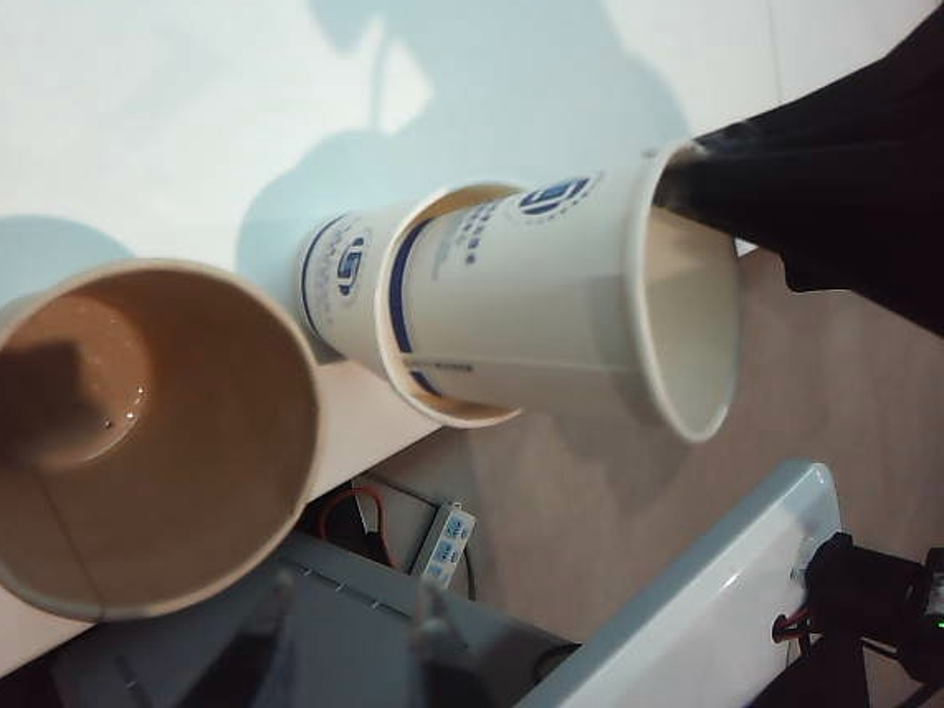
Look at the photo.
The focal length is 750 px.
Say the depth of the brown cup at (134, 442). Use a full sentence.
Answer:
The distance from the camera to the brown cup at (134, 442) is 239 millimeters.
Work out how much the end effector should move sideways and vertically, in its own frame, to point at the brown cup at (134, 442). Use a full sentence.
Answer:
To line the gripper up with the brown cup at (134, 442) in its own frame, it should move 85 millimeters left and 72 millimeters down.
